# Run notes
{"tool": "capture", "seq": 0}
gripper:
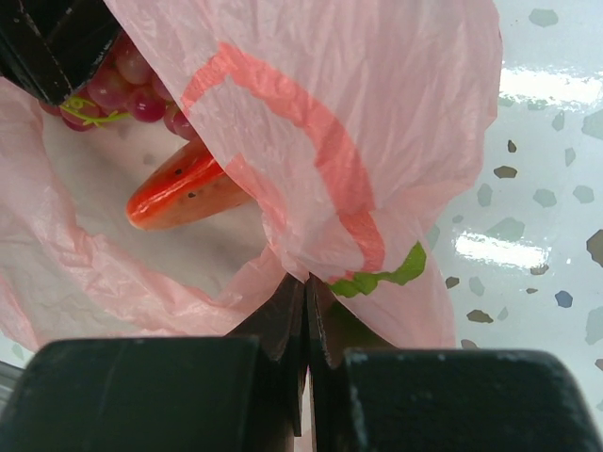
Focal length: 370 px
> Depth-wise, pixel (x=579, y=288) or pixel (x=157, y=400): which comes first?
Pixel (x=157, y=400)
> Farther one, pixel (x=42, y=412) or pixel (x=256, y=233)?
Pixel (x=256, y=233)
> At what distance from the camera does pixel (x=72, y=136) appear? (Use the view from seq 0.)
Approximately 24.3 cm
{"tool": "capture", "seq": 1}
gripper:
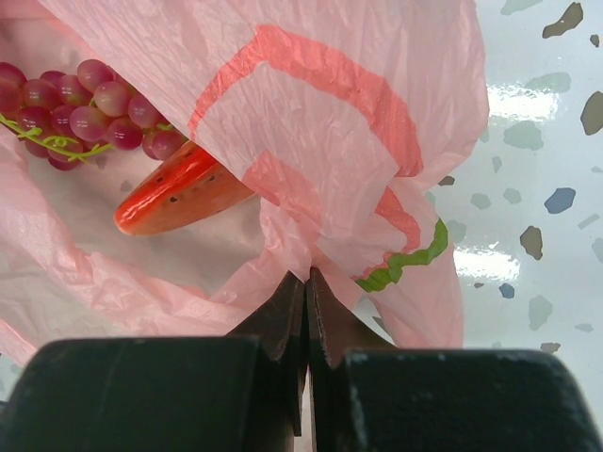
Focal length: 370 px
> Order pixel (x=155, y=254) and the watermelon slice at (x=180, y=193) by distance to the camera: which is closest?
The watermelon slice at (x=180, y=193)
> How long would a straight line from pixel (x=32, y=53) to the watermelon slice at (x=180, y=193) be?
Approximately 17.7 cm
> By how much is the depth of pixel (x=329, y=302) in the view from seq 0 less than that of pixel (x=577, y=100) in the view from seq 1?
8.0 cm
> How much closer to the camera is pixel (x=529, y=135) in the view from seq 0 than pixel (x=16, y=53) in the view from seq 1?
6.0 cm
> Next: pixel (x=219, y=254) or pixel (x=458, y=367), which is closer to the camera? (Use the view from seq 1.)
Pixel (x=458, y=367)
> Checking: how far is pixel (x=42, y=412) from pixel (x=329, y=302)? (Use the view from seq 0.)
Approximately 7.9 cm
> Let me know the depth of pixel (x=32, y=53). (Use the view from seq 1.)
Approximately 23.5 cm
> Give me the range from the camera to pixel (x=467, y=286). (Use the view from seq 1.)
Approximately 21.6 cm
